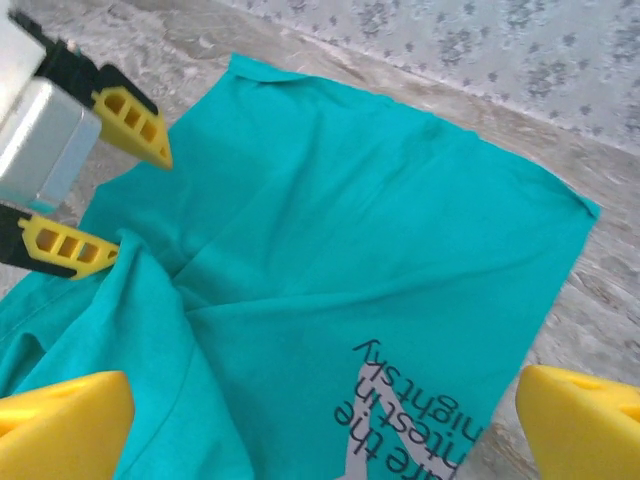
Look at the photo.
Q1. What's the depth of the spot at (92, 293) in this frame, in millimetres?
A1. 245 millimetres or so.

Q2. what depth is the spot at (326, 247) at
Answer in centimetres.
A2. Depth: 31.0 centimetres.

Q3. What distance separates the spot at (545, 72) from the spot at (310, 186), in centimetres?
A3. I'd say 33.6 centimetres.

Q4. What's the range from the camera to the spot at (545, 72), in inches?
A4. I'd estimate 18.1 inches.

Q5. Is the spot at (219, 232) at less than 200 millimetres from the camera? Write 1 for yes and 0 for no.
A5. 0

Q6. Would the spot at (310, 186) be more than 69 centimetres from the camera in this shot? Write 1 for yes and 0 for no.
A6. 0

